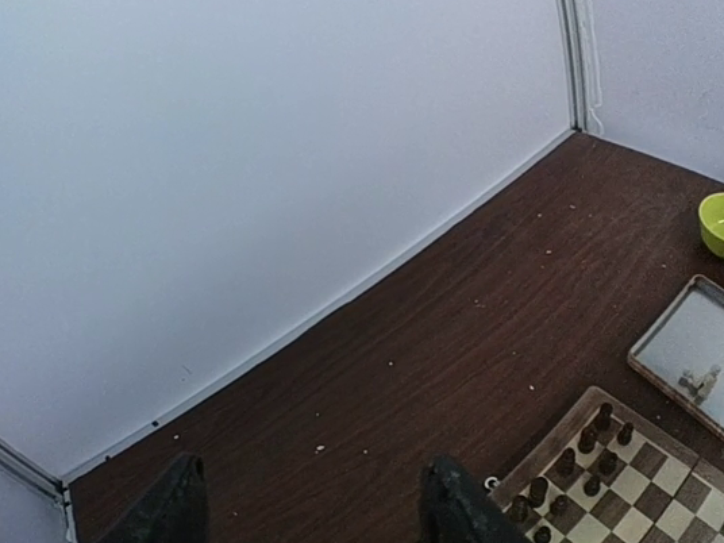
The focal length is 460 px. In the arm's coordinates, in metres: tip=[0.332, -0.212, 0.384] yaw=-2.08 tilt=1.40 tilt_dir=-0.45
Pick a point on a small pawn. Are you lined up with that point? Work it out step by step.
Small pawn: at (626, 434)
Going straight down, the gripper lands: below the image
Error right in the image ≈ 0.196 m
Error up in the image ≈ 0.125 m
Image right, in the arm's axes = (cos(yaw), sin(yaw)) = (cos(-2.08), sin(-2.08)) = (-0.487, -0.873)
Image up, in the arm's axes = (-sin(yaw), cos(yaw)) = (0.873, -0.487)
Move = error right × image right + error up × image up = 0.196 × (-0.487, -0.873) + 0.125 × (0.873, -0.487) = (0.014, -0.232) m
Target = tip + move = (0.332, -0.212) + (0.014, -0.232) = (0.346, -0.444) m
Distance to move = √(0.014² + (-0.232)²) = 0.232 m
Lined up (within 0.02 m)? 0.232 ≥ 0.02, so no
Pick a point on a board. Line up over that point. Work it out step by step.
Board: at (662, 501)
Going straight down, the gripper lands: below the image
Error right in the image ≈ 0.209 m
Error up in the image ≈ 0.051 m
Image right, in the arm's axes = (cos(yaw), sin(yaw)) = (cos(-2.08), sin(-2.08)) = (-0.487, -0.873)
Image up, in the arm's axes = (-sin(yaw), cos(yaw)) = (0.873, -0.487)
Move = error right × image right + error up × image up = 0.209 × (-0.487, -0.873) + 0.051 × (0.873, -0.487) = (-0.057, -0.207) m
Target = tip + move = (0.332, -0.212) + (-0.057, -0.207) = (0.275, -0.419) m
Distance to move = √((-0.057)² + (-0.207)²) = 0.215 m
Already lined up (within 0.02 m)? 0.215 ≥ 0.02, so no
